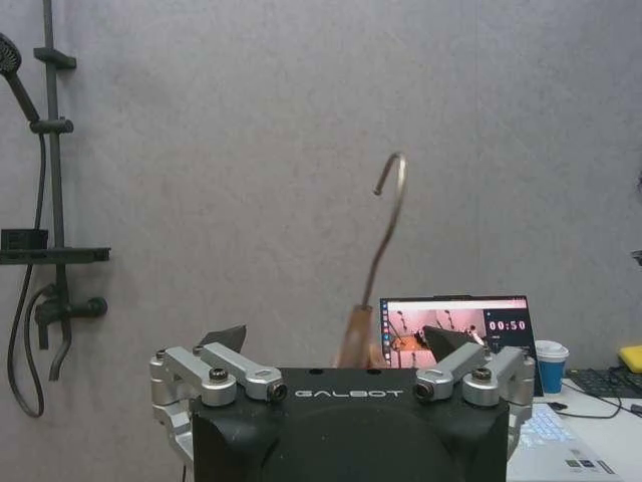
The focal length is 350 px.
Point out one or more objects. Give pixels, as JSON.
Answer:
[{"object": "laptop screen", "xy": [456, 332]}]

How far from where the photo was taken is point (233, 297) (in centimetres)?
104.1

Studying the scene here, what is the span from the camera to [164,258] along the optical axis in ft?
3.44

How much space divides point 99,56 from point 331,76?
0.70 meters

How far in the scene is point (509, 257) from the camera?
997 millimetres

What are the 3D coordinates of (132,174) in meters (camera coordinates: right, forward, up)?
(-0.567, 1.048, 0.159)

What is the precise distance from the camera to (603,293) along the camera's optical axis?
39.00 inches

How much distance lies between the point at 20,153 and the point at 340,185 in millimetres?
992

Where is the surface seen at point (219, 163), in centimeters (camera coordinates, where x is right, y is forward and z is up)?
(-30.0, 103.3, 18.9)

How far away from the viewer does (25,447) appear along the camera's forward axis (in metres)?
1.09

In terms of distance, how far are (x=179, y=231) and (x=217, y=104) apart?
1.288ft

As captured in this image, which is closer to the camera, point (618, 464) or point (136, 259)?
point (618, 464)

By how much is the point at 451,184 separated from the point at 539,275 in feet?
1.19

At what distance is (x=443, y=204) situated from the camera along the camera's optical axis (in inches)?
39.46

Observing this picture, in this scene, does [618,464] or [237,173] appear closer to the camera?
[618,464]

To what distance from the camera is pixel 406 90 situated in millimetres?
1000

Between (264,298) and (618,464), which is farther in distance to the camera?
(264,298)

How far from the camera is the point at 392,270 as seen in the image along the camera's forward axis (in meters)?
1.01
